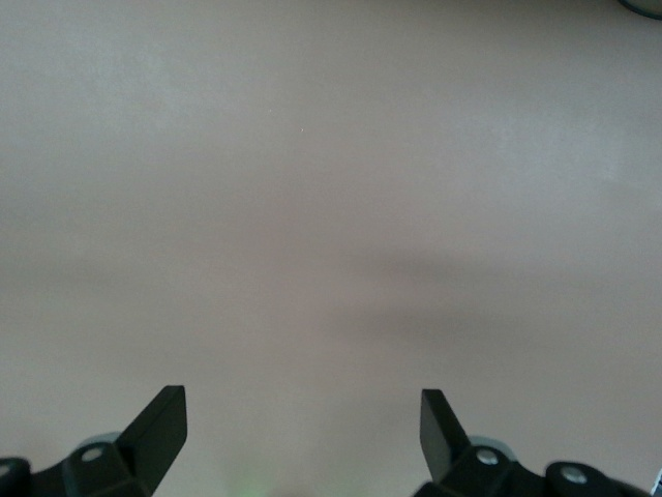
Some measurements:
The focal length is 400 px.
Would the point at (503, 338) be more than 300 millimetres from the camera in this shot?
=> yes
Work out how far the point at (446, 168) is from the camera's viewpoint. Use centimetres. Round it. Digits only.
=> 58
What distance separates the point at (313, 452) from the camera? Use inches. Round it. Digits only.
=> 26
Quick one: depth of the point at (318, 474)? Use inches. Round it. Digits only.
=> 27
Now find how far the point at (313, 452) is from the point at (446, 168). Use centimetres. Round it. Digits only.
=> 51
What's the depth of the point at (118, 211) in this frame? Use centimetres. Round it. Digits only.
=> 55
